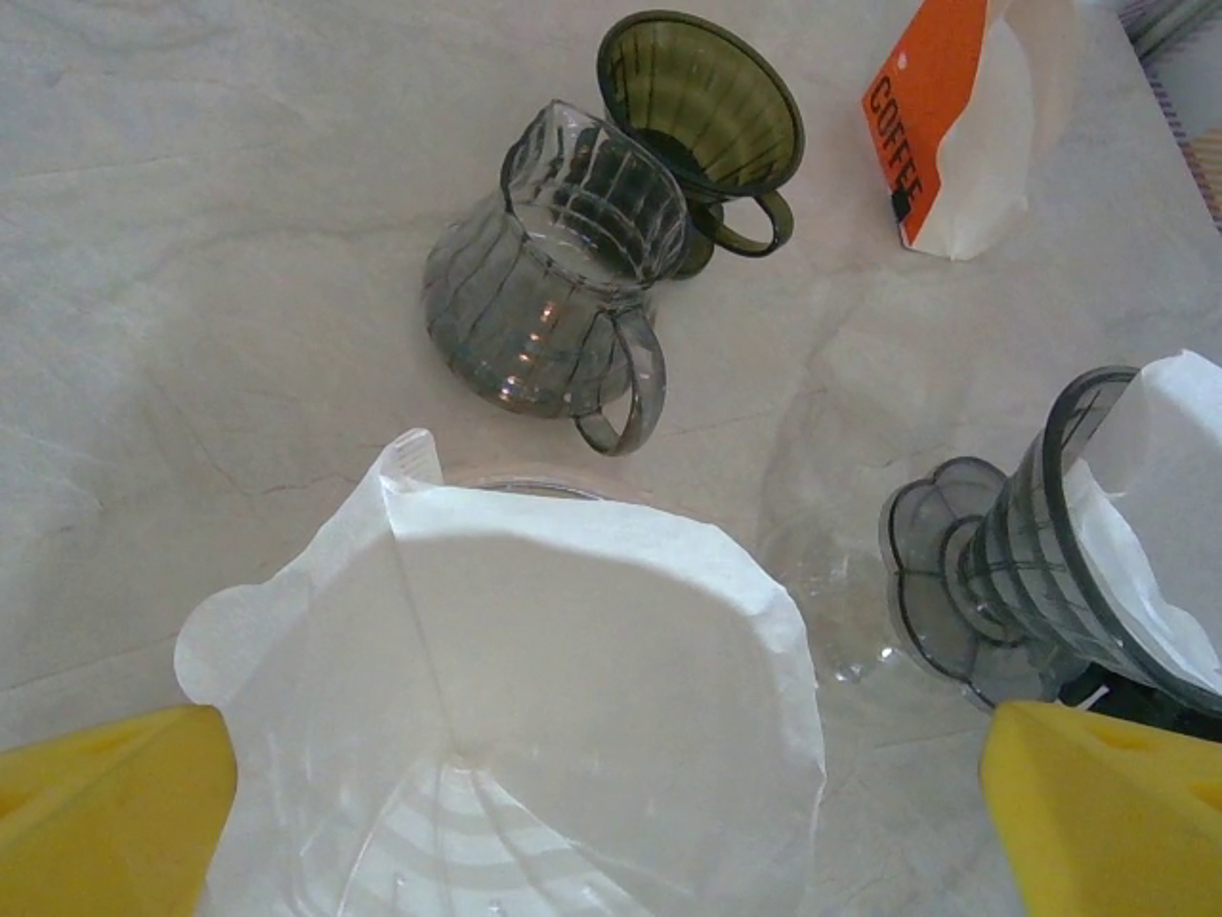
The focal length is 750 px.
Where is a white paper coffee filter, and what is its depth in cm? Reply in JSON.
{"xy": [499, 702], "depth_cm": 18.3}
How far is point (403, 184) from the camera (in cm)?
36.5
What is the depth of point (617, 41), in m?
0.337
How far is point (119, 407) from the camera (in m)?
0.284
